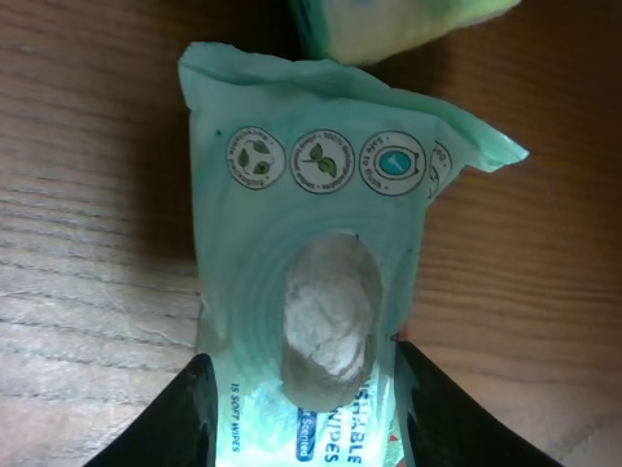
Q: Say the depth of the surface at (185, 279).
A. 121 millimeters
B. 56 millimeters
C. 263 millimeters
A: A
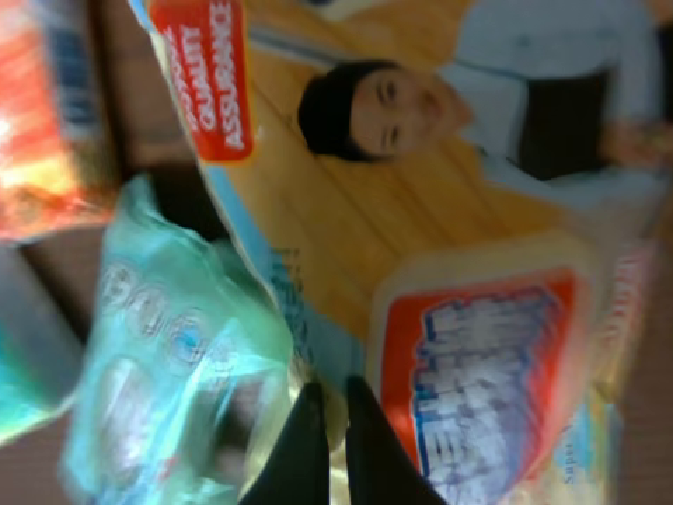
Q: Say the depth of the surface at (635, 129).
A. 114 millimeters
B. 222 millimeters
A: A
